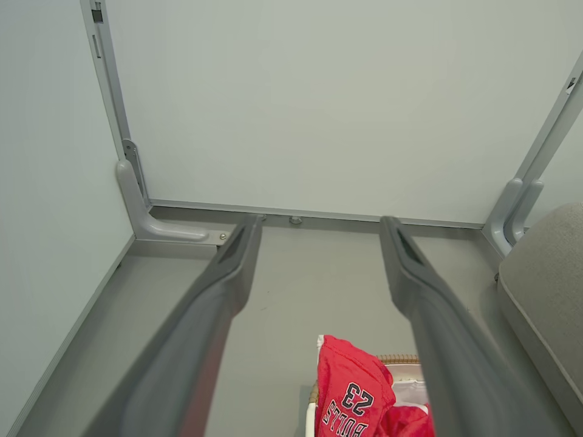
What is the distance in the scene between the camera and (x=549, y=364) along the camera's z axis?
47.2 cm

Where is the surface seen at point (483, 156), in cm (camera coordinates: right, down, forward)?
(45.8, -14.7, 67.4)

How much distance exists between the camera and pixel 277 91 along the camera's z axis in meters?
0.58

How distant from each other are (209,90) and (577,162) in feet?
2.92

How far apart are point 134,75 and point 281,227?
47.1 cm

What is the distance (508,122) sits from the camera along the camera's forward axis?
624 millimetres

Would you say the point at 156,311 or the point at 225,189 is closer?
the point at 156,311

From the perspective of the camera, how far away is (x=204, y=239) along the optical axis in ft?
2.17

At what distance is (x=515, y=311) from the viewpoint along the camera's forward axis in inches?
21.47

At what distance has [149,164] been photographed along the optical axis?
0.68 m

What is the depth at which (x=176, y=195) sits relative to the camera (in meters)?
0.73

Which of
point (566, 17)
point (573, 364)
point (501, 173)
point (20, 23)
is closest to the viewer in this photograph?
point (20, 23)

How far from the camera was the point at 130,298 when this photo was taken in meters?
0.62

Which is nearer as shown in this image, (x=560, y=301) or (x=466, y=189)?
(x=560, y=301)

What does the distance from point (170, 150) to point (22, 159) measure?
0.33 meters

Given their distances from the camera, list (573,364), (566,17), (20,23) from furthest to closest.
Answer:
1. (566,17)
2. (573,364)
3. (20,23)

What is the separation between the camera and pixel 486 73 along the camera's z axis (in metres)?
0.56

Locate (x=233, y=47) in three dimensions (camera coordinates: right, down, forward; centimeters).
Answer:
(-10.4, -30.8, 53.2)

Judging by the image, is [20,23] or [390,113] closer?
[20,23]

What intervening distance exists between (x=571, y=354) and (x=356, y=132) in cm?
54.1

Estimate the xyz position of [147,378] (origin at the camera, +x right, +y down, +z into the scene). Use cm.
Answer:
(-2.9, 3.2, 6.2)

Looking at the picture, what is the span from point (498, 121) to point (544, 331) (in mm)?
438

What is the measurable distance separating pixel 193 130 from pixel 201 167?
89mm
